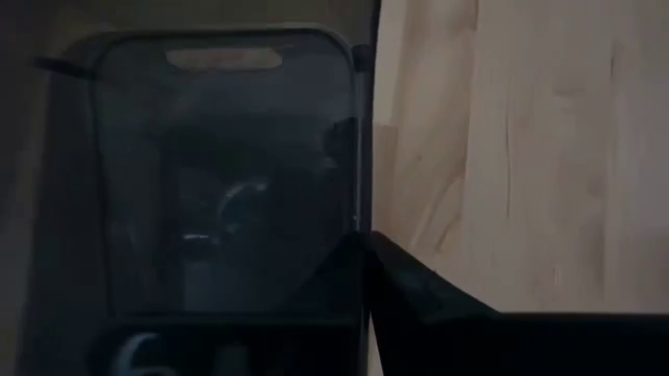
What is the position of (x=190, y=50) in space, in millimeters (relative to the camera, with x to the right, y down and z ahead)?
(-95, -90, 223)

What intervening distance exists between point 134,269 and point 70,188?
0.231 ft

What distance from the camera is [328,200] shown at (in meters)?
0.21

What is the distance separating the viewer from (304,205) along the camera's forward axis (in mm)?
210

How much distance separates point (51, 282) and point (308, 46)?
22.8 cm

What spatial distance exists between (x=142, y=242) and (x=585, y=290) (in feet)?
0.97

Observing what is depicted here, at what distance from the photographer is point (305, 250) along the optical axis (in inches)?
8.22

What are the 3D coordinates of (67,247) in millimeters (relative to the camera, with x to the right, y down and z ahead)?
(-177, 40, 224)

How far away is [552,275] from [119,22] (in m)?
0.34

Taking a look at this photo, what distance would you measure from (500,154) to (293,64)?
0.15 meters

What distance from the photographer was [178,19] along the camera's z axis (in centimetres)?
22.6

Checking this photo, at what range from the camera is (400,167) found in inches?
9.11

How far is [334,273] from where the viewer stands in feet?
0.24

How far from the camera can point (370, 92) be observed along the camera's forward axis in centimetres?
22.6

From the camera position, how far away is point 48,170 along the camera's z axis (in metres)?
0.23

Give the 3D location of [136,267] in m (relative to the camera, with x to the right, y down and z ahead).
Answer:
(-0.129, 0.052, 0.220)

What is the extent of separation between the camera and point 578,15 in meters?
0.25

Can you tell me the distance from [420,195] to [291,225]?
0.290 feet
